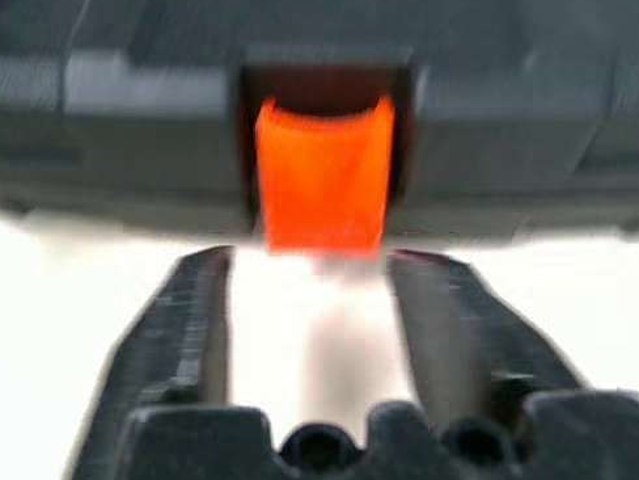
For this image, determine the depth of the latch at [322, 175]. Report lengths in cm.

12.1 centimeters

If I'm looking through this camera, how far away is the spot at pixel [109, 387] (cm)?

6.6 centimeters

Tell me the distance from the viewpoint to the spot at pixel [568, 76]. Report lengths in cm.

11.7 centimeters

In this picture, how far from the camera is the spot at pixel [16, 227] (cm)?

15.4 centimeters

I need the actual distance from the latch at [322, 175] to the spot at pixel [16, 227], not the on-screen one. Report lengths in cm.

10.2 centimeters

